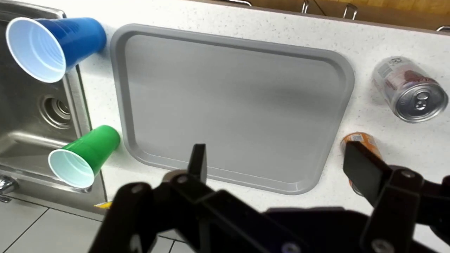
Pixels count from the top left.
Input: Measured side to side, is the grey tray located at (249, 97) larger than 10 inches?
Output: yep
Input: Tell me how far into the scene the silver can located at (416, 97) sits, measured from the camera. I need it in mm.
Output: 303 millimeters
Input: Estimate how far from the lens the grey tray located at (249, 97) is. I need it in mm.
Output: 459 millimeters
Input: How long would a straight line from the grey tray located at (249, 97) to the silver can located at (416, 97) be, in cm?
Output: 24 centimeters
